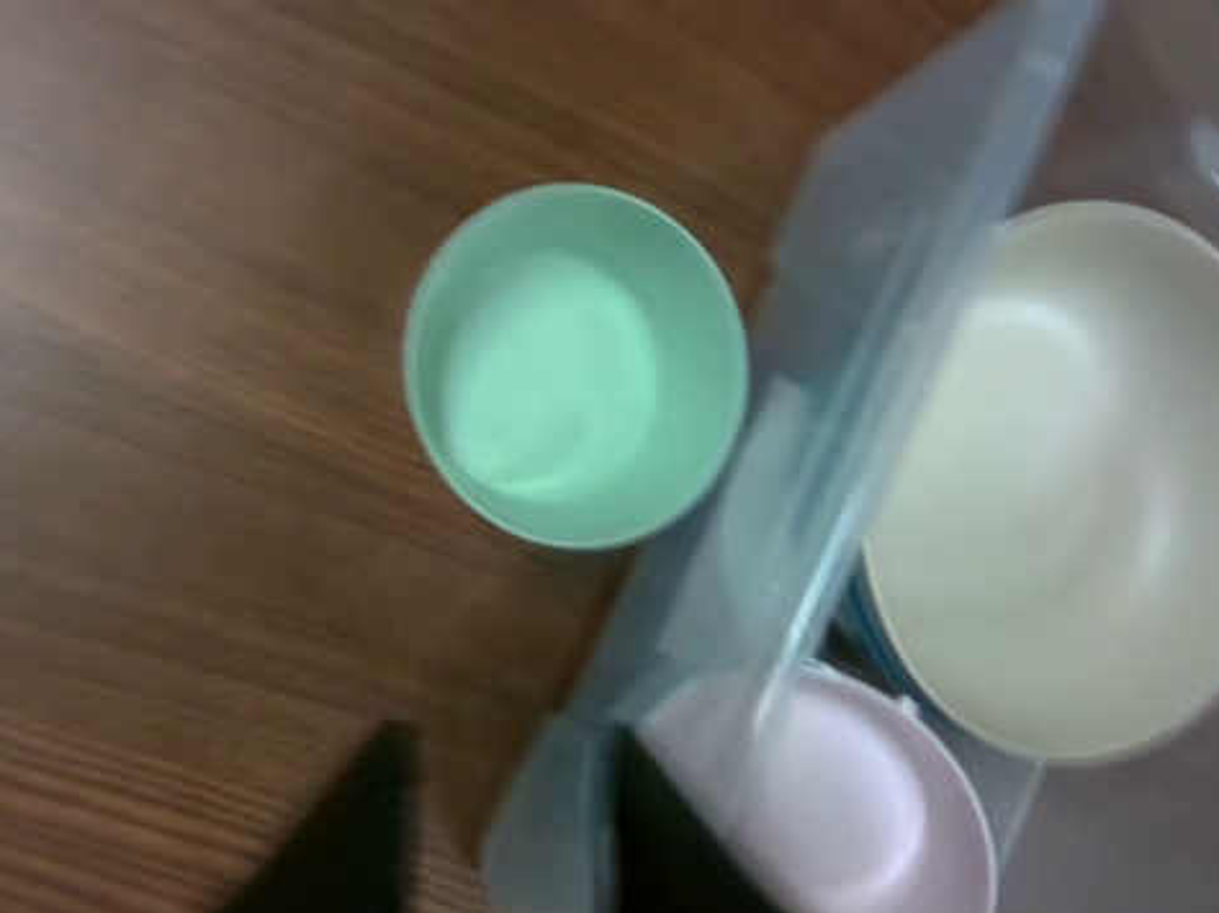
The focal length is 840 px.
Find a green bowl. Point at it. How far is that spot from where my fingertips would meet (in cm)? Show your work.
Where the fingertips would meet: pixel (504, 760), depth ≈ 9.5 cm
Green bowl: pixel (577, 335), depth ≈ 32.3 cm
Forward = object depth − fingertip depth = 32.3 − 9.5 = 22.8 cm
Right of the fingertips ≈ 2.6 cm
Down from the fingertips ≈ -8.4 cm
Distance = √(forward² + right² + down²) = √(22.8² + 2.6² + (-8.4)²) = 24.4 cm
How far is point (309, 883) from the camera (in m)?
0.066
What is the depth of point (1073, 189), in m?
0.319
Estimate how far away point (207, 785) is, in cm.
28.8
